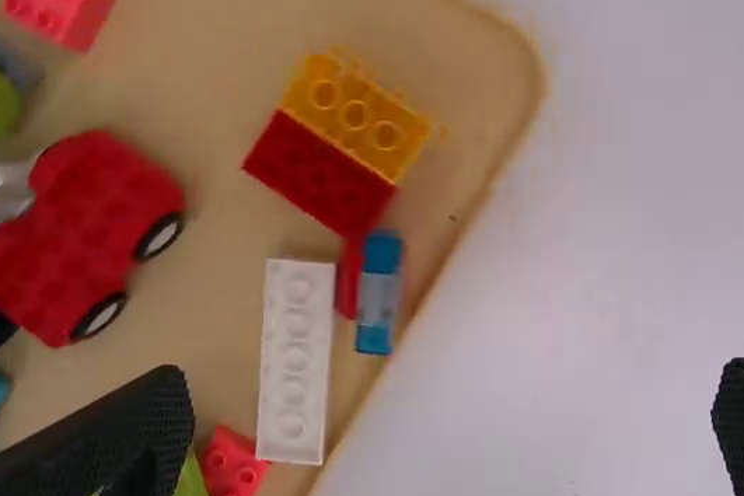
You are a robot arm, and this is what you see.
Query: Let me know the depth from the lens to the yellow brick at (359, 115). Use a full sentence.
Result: The camera is separated from the yellow brick at (359, 115) by 24.5cm.
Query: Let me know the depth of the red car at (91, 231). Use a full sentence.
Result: The camera is separated from the red car at (91, 231) by 24.7cm.
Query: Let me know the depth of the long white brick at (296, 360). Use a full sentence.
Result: The camera is separated from the long white brick at (296, 360) by 25.6cm.
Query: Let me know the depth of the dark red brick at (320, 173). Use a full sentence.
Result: The camera is separated from the dark red brick at (320, 173) by 24.5cm.
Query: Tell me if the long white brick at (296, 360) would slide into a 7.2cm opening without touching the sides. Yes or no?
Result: yes
